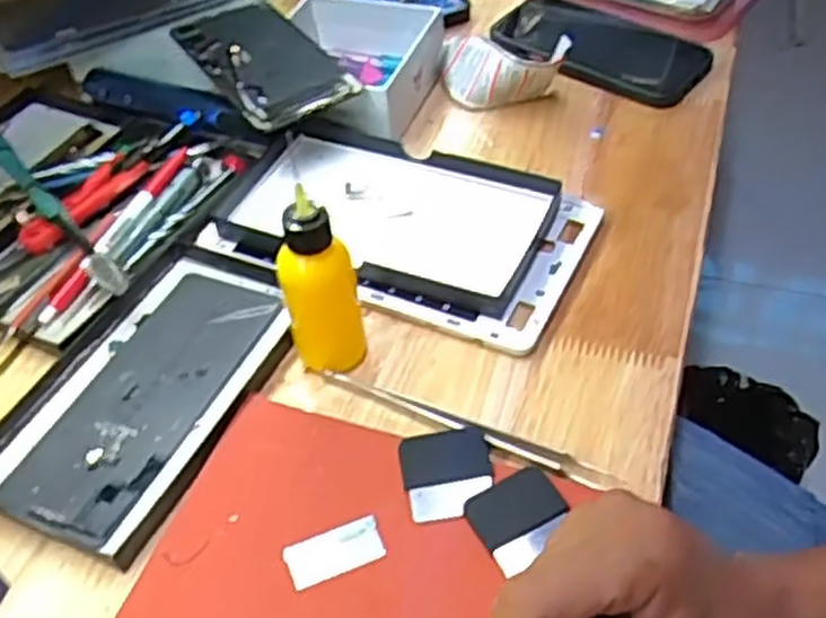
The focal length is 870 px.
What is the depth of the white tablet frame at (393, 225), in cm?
50.7
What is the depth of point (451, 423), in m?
0.41
